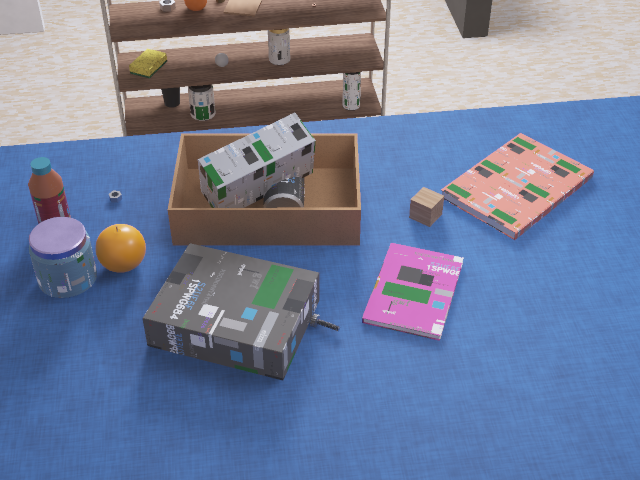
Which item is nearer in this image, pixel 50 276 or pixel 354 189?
pixel 50 276

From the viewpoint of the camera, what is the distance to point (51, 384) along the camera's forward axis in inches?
52.27

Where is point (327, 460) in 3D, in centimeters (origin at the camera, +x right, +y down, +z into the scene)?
(1.0, 28.4, 123.5)

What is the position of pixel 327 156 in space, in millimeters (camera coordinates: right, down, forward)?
(13, -145, 1660)

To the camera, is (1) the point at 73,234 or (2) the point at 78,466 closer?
(2) the point at 78,466

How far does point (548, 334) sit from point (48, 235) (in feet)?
2.451

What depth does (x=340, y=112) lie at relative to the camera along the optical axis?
2883 millimetres

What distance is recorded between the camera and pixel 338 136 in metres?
1.632

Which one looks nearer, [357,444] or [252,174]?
[357,444]

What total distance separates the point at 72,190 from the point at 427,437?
2.500ft

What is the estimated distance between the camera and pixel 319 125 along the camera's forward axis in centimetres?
177.9

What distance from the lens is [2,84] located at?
11.773 ft

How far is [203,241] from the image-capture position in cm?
153.0

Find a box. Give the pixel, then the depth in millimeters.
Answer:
(256, 163), 1479 millimeters

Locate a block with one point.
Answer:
(426,206)

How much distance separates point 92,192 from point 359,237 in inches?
18.53

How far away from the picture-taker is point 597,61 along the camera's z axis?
3.702 m

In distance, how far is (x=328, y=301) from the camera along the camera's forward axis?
144.5cm

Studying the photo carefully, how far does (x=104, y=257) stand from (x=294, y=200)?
0.309 metres
